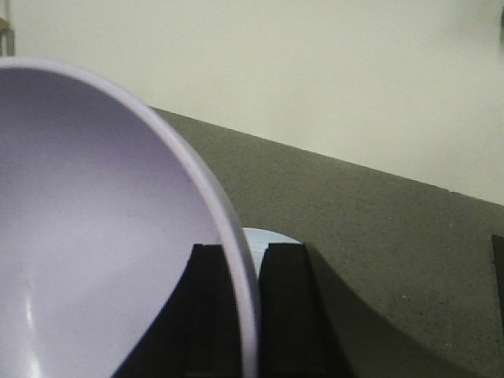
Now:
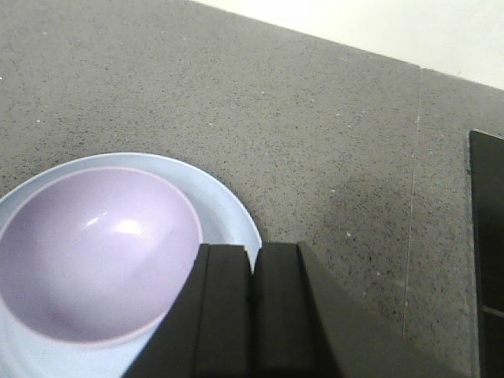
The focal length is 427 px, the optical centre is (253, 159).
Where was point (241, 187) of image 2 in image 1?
hidden
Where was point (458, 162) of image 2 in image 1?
[484, 255]
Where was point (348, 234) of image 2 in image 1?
[403, 296]
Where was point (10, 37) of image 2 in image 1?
hidden
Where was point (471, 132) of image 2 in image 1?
[493, 235]
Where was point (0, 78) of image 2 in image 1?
hidden
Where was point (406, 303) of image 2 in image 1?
[450, 344]
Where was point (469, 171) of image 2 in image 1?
[493, 262]
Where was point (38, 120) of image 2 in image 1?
hidden
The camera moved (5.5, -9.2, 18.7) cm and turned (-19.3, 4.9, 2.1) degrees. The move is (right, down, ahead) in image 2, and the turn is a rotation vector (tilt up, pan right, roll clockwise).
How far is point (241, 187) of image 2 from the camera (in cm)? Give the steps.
In image 1: hidden, so can't triangulate
Depth by eye ≈ 40.3 cm
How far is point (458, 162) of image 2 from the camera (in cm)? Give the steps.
In image 1: (484, 255)
Lens distortion: small
Without the rotation = (484, 255) rotated by (19.3, -4.9, -2.1) degrees = (436, 101)
Parallax in y = 101 - 162 = -61 px
Pixels from centre = 101 - 159 = -58 px
Depth = (focal length * move down - pixels from centre * move ahead) / parallax = (427 * (-9.2) - (-58) * 18.7) / (-61) = (-3928.4 - (-1084.6)) / (-61) = -2843.8 / (-61) = 46.6 cm
